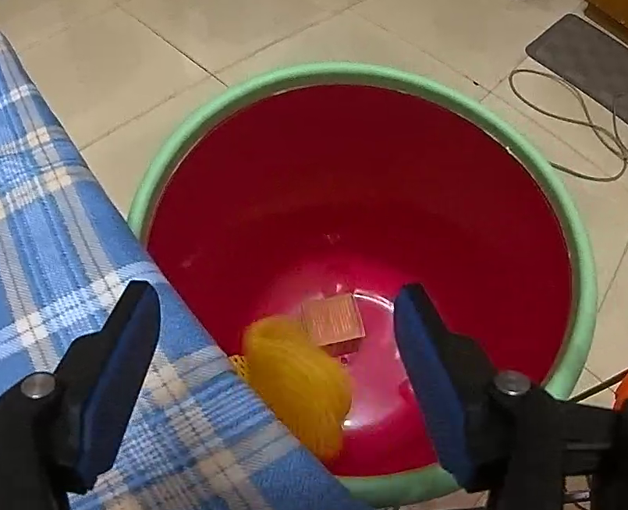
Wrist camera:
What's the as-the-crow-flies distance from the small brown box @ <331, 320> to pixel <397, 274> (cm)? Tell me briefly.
Between the small brown box @ <331, 320> and pixel <397, 274>, the distance is 7.5 cm.
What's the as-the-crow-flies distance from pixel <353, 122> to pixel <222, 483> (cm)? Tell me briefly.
Between pixel <353, 122> and pixel <222, 483>, the distance is 23.3 cm.
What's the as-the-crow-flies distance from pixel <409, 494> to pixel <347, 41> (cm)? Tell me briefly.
Between pixel <409, 494> and pixel <347, 41>, the distance is 121.9 cm.
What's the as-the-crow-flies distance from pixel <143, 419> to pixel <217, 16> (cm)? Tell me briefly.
Between pixel <143, 419> and pixel <217, 16>, the distance is 130.3 cm.
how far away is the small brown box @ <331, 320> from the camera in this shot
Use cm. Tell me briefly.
The z-distance from the camera to the small brown box @ <331, 320> is 42.2 cm.
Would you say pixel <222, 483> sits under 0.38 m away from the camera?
Yes.
